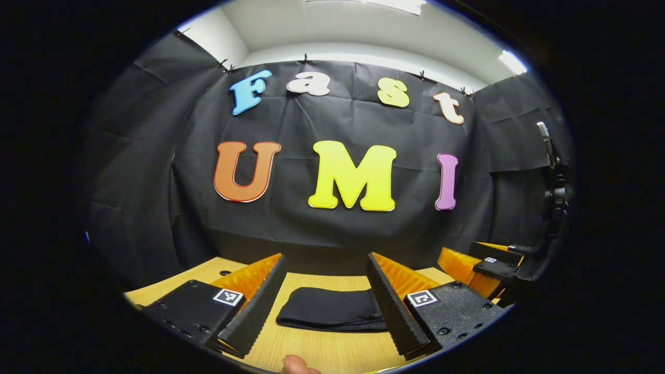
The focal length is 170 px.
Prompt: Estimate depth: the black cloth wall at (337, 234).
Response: around 60.4 centimetres

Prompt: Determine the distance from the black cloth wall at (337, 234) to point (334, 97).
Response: around 65.9 centimetres

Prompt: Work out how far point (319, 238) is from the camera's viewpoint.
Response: around 60.4 centimetres

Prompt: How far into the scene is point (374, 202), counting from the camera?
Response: around 61.6 centimetres

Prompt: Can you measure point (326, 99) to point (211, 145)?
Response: around 58.2 centimetres

